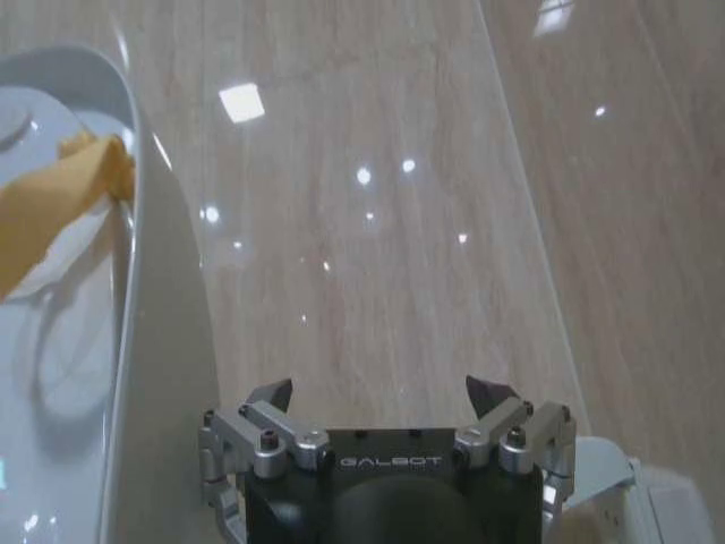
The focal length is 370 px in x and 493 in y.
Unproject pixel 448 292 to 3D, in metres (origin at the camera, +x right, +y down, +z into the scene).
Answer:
(0.121, 0.013, 0.563)

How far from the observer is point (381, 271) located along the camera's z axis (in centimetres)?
56.7

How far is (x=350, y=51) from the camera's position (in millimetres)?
671

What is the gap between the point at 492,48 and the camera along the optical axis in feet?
2.079

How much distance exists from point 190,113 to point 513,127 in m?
0.570

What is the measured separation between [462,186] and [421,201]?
0.067 m

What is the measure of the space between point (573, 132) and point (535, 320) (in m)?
0.283

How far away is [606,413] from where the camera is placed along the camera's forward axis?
56.2 centimetres

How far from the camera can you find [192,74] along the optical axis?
69.6 centimetres

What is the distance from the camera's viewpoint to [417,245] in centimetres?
57.2

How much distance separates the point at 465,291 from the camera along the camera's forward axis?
0.564 metres

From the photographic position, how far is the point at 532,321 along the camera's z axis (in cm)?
56.5

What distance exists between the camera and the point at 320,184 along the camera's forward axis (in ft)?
1.993

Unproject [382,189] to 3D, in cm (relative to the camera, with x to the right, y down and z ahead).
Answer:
(2.3, -11.0, 59.3)

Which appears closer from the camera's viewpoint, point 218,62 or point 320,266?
point 320,266

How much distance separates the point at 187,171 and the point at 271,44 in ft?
0.787

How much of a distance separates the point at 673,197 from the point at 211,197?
794 millimetres

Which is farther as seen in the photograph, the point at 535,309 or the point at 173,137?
the point at 173,137

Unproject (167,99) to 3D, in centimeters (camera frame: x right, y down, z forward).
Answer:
(-37.9, -25.8, 68.7)

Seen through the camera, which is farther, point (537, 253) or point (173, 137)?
point (173, 137)

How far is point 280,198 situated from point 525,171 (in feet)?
1.296
